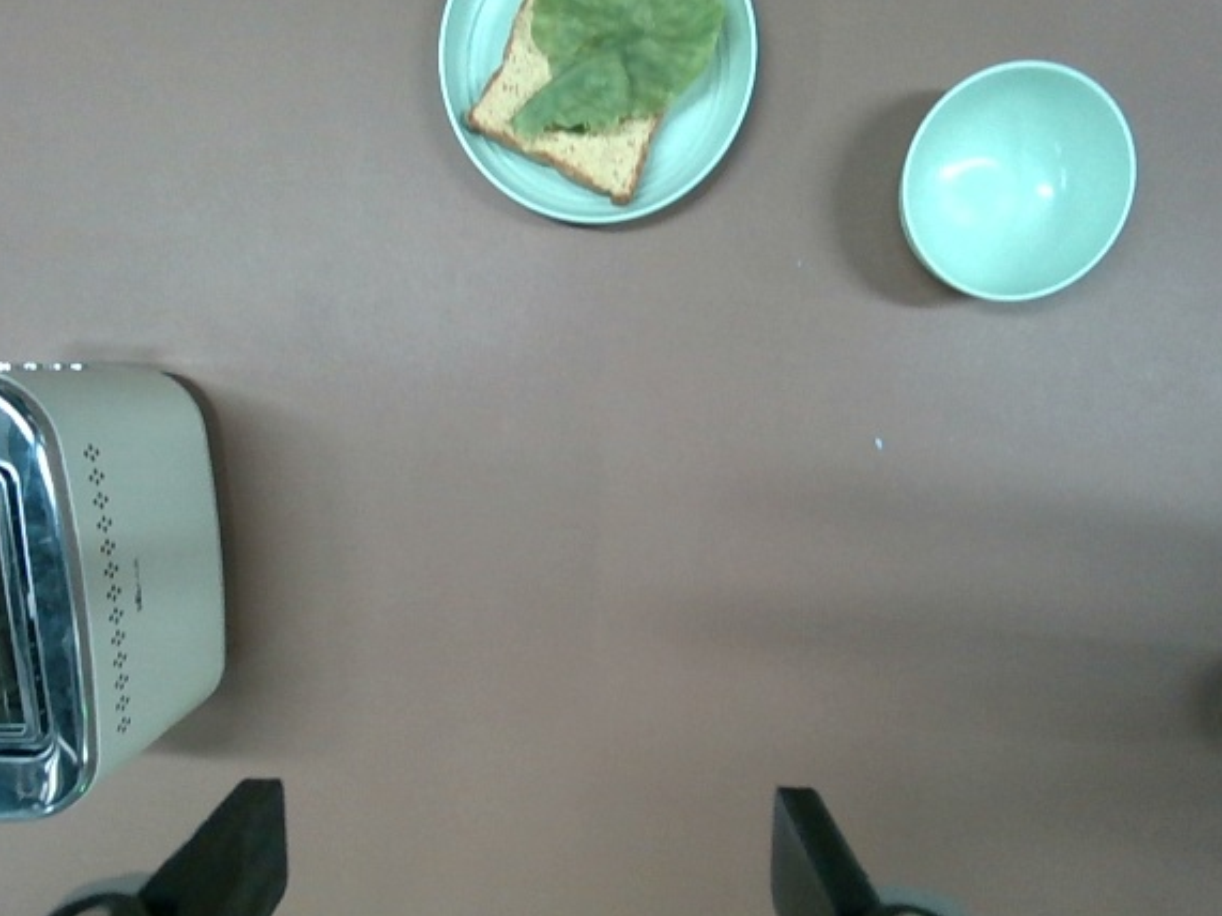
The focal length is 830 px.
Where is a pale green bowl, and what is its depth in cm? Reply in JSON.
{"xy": [1017, 182], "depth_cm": 53.2}
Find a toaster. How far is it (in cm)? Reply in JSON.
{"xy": [43, 587], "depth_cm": 43.3}
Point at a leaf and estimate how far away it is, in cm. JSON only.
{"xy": [602, 97], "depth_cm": 50.2}
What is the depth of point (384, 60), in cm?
54.7
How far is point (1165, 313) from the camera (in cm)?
55.0
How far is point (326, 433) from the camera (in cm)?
59.2
